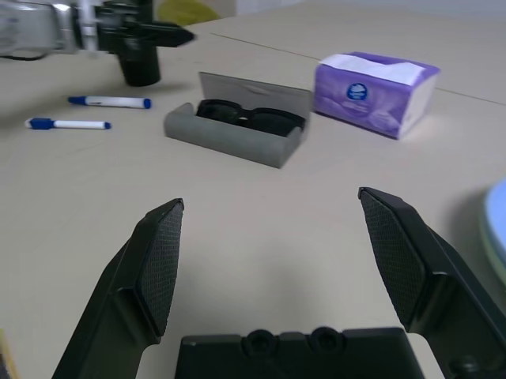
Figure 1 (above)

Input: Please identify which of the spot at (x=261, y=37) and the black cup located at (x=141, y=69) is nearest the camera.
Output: the black cup located at (x=141, y=69)
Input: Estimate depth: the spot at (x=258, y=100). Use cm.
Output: approximately 39.3 centimeters
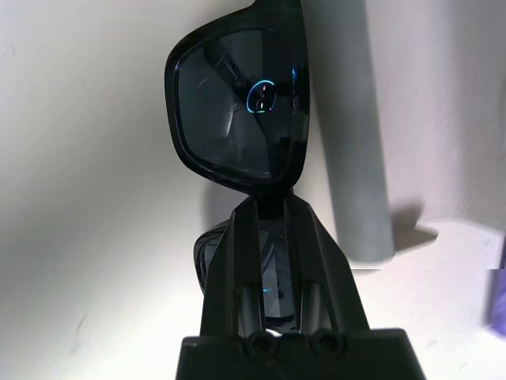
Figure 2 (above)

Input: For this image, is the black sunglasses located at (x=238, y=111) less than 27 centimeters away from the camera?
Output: yes
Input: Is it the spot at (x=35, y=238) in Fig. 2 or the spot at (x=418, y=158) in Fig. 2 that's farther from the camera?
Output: the spot at (x=418, y=158) in Fig. 2
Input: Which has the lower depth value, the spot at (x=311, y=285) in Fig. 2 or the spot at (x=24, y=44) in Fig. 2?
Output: the spot at (x=311, y=285) in Fig. 2
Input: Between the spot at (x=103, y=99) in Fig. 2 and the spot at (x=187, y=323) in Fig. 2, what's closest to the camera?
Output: the spot at (x=103, y=99) in Fig. 2
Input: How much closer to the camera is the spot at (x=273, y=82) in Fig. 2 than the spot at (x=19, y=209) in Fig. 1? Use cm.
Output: 18.0 centimeters
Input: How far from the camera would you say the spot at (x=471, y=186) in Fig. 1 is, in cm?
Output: approximately 30.7 centimeters
